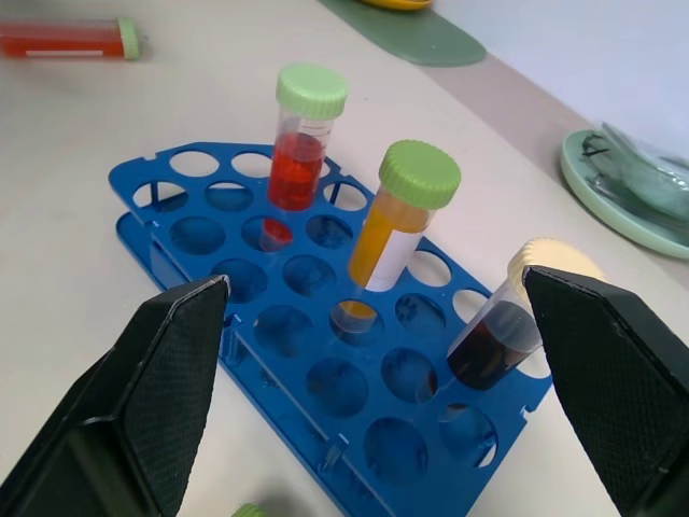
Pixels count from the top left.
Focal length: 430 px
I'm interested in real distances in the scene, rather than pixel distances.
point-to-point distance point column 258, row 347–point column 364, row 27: 56 centimeters.
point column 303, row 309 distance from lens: 21 centimeters.
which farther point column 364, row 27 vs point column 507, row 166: Point column 364, row 27.
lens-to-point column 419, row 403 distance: 20 centimeters.
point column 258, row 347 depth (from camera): 19 centimeters.
